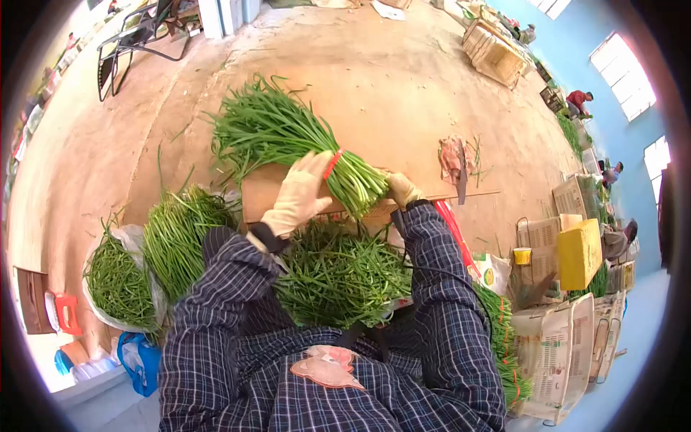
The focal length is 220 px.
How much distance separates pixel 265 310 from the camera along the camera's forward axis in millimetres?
431

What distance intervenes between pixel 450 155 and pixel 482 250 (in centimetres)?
76.7

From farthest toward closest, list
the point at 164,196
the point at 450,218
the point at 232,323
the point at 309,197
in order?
the point at 164,196, the point at 450,218, the point at 309,197, the point at 232,323

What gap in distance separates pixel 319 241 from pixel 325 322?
0.261 meters

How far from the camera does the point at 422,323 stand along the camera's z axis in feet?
1.117

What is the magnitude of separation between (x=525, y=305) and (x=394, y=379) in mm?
1614

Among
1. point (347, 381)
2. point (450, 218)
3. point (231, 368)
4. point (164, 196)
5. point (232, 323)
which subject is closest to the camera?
point (347, 381)

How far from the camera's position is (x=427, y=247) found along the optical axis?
0.389 meters

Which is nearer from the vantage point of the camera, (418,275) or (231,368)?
(231,368)

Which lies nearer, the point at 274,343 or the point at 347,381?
the point at 347,381

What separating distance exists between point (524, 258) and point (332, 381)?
150.6cm

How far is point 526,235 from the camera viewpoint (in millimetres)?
1140

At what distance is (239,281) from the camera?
30.7 cm

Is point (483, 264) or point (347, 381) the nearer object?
point (347, 381)

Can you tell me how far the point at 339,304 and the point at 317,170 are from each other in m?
0.412

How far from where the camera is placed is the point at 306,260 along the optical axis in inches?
26.74

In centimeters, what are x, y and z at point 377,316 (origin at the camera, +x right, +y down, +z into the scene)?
(12.3, 31.7, 65.8)

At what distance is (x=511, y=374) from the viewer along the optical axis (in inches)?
22.92

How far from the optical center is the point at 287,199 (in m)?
0.376

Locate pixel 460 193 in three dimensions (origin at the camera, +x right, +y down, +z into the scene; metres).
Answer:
(0.398, -0.081, 0.642)

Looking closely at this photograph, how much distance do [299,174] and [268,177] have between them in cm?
17.9

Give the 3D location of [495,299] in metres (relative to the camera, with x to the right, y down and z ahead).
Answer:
(0.872, 0.452, 0.947)

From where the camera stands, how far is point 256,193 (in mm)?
523
